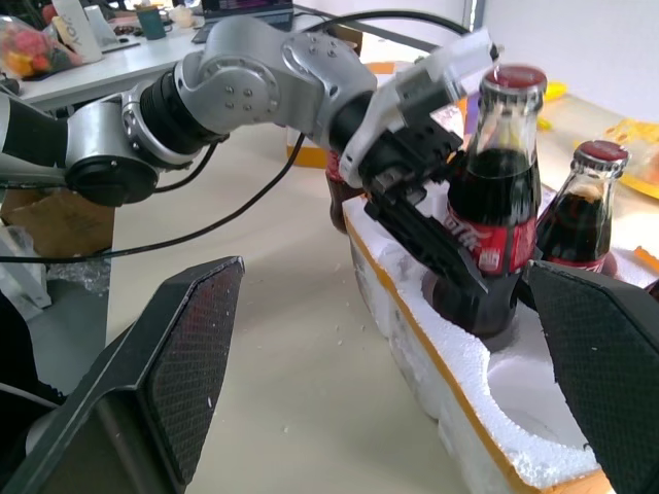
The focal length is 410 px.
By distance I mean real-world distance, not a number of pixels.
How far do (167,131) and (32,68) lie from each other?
1147mm

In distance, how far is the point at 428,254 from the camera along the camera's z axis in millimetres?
250

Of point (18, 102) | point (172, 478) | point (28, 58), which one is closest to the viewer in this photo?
point (172, 478)

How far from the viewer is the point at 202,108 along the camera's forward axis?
0.273 m

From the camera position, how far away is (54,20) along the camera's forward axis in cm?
113.9

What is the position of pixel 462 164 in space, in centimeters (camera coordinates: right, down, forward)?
(7.8, -4.7, 23.0)

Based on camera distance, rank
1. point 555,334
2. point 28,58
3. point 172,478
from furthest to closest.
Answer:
point 28,58, point 555,334, point 172,478

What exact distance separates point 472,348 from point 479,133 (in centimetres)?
12.3

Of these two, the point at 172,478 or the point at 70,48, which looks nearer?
the point at 172,478

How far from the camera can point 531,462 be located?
0.187 meters

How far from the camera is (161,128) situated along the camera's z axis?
0.982 ft

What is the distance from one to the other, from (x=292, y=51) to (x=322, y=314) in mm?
235

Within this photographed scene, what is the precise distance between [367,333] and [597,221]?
0.661ft

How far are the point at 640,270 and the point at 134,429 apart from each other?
322 mm

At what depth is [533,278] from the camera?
99mm

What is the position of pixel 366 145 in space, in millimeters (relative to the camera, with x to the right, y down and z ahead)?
(24, -59, 239)

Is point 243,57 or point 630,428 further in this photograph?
point 243,57

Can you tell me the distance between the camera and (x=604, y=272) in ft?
0.902

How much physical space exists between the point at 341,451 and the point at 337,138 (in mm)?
222

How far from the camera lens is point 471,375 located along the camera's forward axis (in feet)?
0.744

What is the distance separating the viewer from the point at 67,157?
1.020 ft

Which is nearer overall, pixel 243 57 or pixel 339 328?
pixel 243 57

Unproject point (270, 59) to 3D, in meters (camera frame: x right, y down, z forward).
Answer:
(-0.034, -0.116, 0.249)
